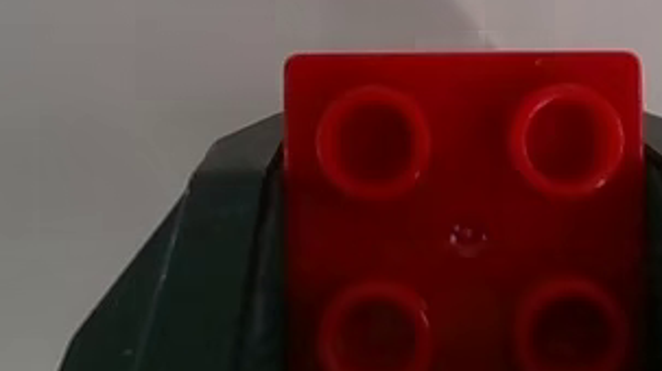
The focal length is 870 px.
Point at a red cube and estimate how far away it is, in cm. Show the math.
Position in the image: (466, 252)
Edges: (287, 237), (643, 230)
Span in the image = sqrt((643 - 287)^2 + (237 - 230)^2) = 356 px
Real span: about 3.1 cm
Depth = focal length * real span / span in the image = 870 * 3.1 / 356 = 7.6 cm
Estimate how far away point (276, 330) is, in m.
0.071
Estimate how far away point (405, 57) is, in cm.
7.6
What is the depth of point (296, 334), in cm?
7.5
